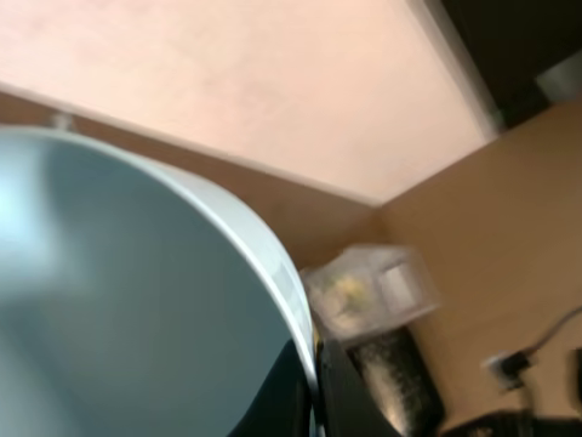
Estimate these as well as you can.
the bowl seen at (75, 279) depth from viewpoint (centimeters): 14
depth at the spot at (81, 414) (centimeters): 14
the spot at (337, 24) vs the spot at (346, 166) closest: spot at (337, 24)
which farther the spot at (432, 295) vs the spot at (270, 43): spot at (432, 295)
